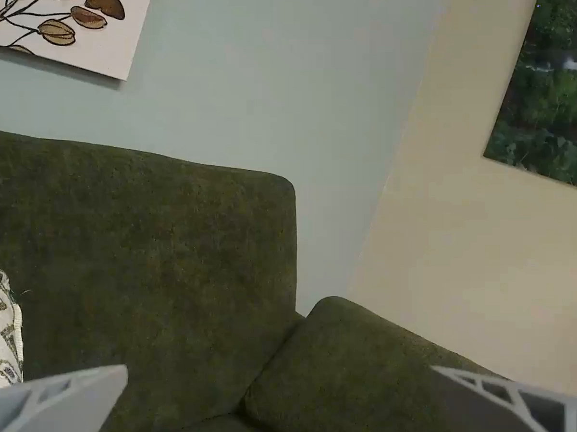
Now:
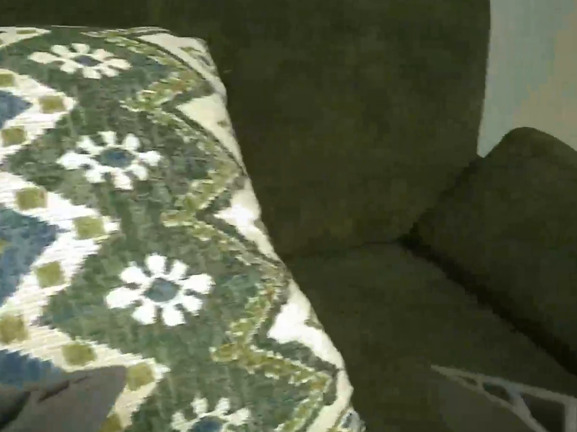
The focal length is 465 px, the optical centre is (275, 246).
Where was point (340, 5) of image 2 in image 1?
[143, 215]
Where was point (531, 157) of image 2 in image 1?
[335, 325]
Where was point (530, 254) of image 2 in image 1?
[338, 419]
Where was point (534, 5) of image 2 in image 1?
[352, 171]
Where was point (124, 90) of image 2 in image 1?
out of view
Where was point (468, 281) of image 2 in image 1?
out of view
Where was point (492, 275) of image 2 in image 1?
out of view
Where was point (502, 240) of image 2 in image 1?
[314, 407]
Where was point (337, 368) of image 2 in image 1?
out of view
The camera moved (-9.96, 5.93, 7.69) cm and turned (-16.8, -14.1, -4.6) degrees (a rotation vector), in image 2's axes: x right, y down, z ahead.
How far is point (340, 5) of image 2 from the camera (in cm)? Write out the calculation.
Same point in image 1: (143, 215)
Lens distortion: too large to triangulate
Depth ≈ 58.7 cm
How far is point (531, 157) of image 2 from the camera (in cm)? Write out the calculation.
Same point in image 1: (335, 325)
Lens distortion: too large to triangulate
Depth ≈ 71.6 cm
